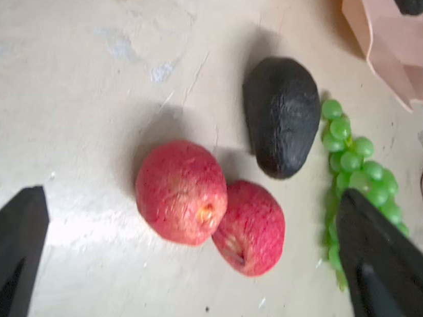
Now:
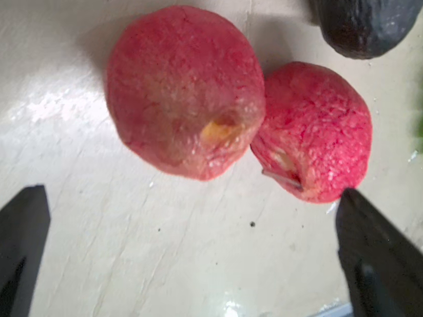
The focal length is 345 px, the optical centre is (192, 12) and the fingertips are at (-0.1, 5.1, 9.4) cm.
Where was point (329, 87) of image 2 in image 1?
[260, 195]
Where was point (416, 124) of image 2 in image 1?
[319, 236]
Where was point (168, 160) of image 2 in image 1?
[177, 230]
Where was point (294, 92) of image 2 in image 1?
[241, 197]
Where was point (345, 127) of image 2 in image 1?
[269, 220]
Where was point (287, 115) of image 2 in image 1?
[237, 211]
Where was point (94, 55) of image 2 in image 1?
[128, 165]
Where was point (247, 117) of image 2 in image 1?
[219, 207]
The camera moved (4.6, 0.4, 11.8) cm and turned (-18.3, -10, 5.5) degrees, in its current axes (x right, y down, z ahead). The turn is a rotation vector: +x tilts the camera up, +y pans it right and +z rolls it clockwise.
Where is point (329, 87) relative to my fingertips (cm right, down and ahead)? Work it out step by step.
Same point in image 1: (260, 195)
Lens distortion: small, but non-square pixels can throw off triangulation
Estimated depth ~ 15.1 cm
Right of the camera ~ 6.0 cm
Down from the camera ~ 3.1 cm
Offset = (right, down, depth) - fingertips = (6.0, 3.1, 15.1) - (-0.1, 5.1, 9.4) = (6.1, -2.0, 5.7) cm
If I closed now, would that point be between the fingertips? no
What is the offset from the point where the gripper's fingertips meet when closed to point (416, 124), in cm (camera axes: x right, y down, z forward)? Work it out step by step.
Same point in image 1: (319, 236)
Lens distortion: small, but non-square pixels can throw off triangulation
Estimated depth ~ 25.0 cm
Right of the camera ~ 16.3 cm
Down from the camera ~ 7.6 cm
Offset = (right, down, depth) - fingertips = (16.3, 7.6, 25.0) - (-0.1, 5.1, 9.4) = (16.4, 2.5, 15.6) cm
If I closed now, would that point be between the fingertips? no
